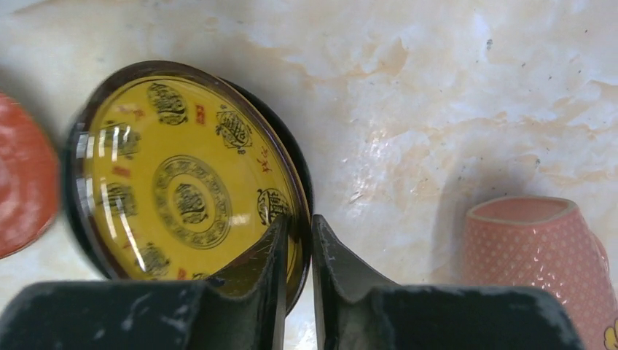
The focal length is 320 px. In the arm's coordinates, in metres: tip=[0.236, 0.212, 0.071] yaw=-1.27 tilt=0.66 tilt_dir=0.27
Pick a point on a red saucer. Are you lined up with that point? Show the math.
Red saucer: at (28, 160)
Where the gripper would land, going straight down: (300, 220)
Gap right in the picture ≈ -0.156 m
Gap up in the picture ≈ 0.023 m
Picture right, in the arm's axes = (cos(yaw), sin(yaw)) = (cos(-1.27), sin(-1.27)) = (0.296, -0.955)
Picture up, in the arm's axes = (-sin(yaw), cos(yaw)) = (0.955, 0.296)
Move = gap right × picture right + gap up × picture up = -0.156 × (0.296, -0.955) + 0.023 × (0.955, 0.296) = (-0.024, 0.156) m
Goal = tip + move = (0.236, 0.212) + (-0.024, 0.156) = (0.212, 0.368) m
Distance to move = √((-0.024)² + 0.156²) = 0.158 m
Lined up (within 0.02 m)? 0.158 ≥ 0.02, so no
